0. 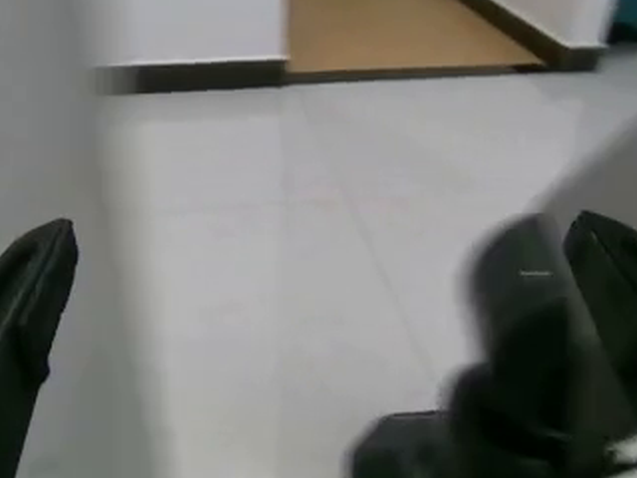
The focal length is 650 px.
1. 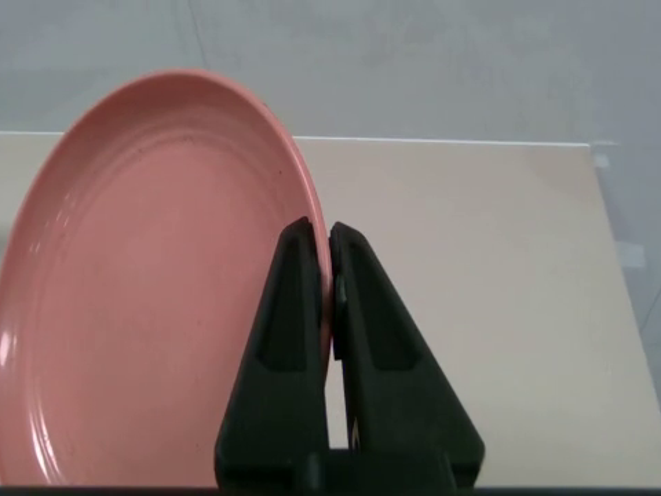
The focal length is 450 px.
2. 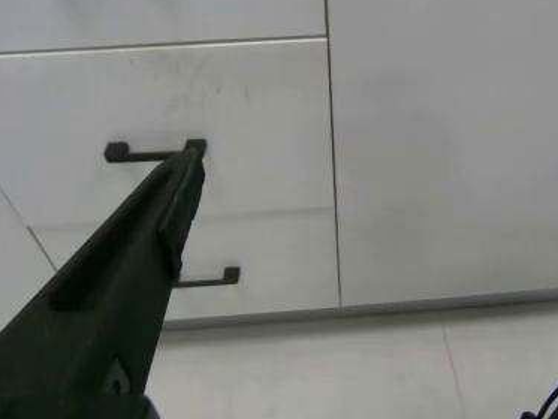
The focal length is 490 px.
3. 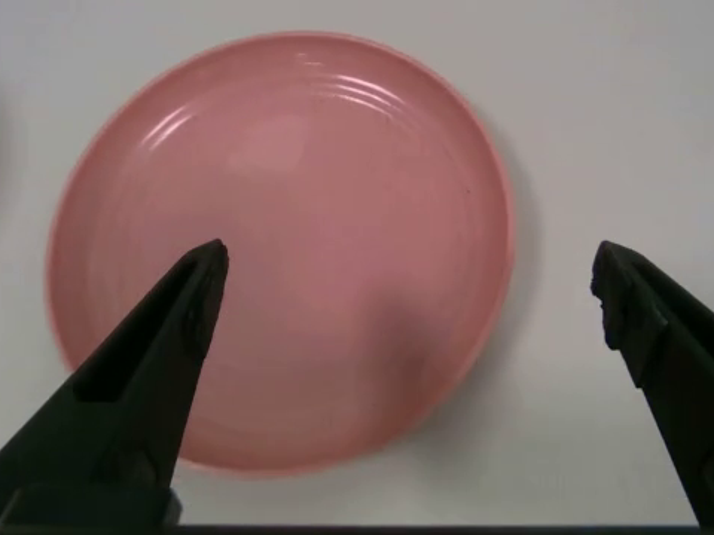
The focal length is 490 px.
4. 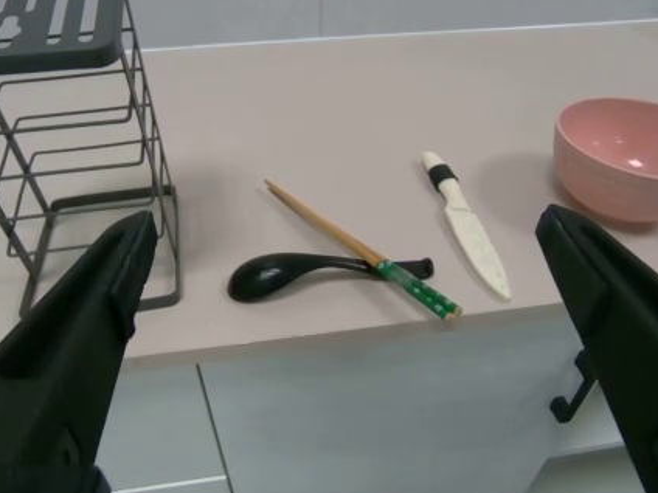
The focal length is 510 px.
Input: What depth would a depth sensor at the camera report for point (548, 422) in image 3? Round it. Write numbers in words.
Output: sixteen centimetres
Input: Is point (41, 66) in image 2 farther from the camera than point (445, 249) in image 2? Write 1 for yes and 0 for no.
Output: 0
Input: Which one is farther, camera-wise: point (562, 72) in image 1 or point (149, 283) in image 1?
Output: point (562, 72) in image 1
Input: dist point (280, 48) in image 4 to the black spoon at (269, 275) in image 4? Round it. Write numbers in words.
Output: fifty-five centimetres
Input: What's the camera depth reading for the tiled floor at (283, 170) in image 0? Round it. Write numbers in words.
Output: one hundred forty-eight centimetres
